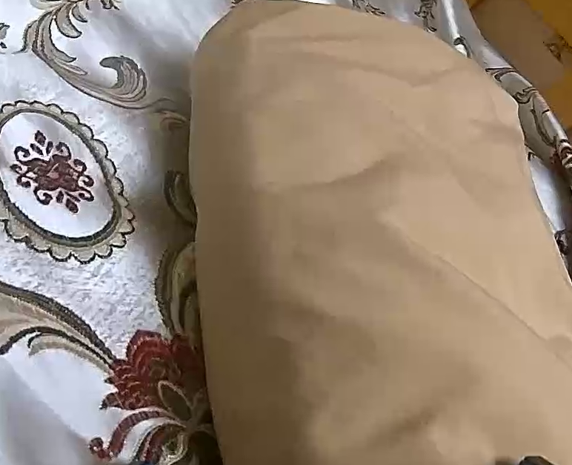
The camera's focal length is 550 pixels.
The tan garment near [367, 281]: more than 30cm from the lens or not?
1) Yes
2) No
2

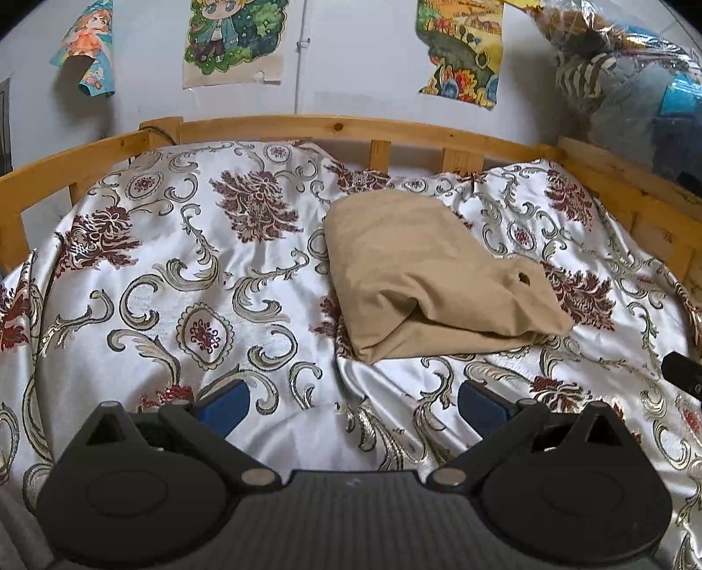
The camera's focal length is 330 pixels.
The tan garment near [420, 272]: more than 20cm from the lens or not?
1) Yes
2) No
1

